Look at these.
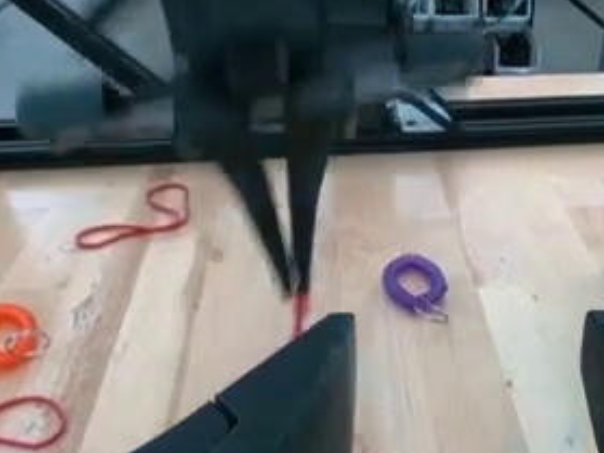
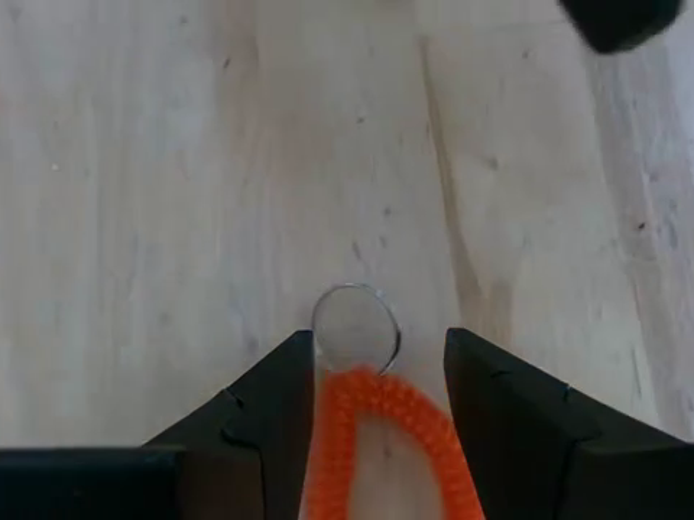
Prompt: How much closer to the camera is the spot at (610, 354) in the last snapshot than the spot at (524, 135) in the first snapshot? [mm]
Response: 519 mm

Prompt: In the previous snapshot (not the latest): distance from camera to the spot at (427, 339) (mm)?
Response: 434 mm

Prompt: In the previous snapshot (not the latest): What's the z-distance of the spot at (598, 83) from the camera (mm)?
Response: 756 mm

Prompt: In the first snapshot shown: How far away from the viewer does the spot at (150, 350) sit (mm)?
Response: 447 mm

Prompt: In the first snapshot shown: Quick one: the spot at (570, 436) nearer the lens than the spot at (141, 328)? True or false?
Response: true

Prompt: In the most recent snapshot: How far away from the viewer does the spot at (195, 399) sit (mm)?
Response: 116 mm

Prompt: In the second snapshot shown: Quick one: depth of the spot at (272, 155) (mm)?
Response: 128 mm

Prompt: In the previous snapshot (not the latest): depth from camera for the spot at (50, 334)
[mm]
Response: 468 mm

